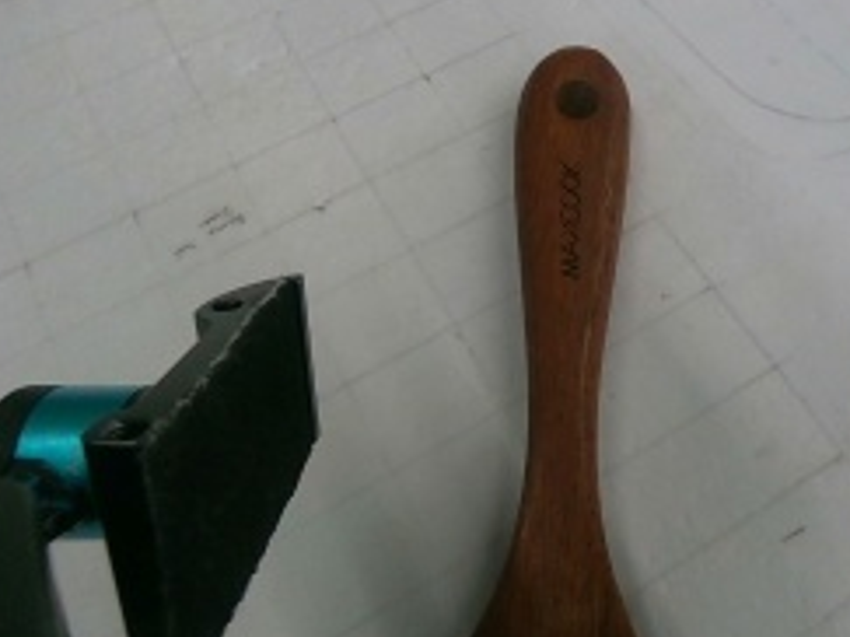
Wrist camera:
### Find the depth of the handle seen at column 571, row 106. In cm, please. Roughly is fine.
about 16 cm

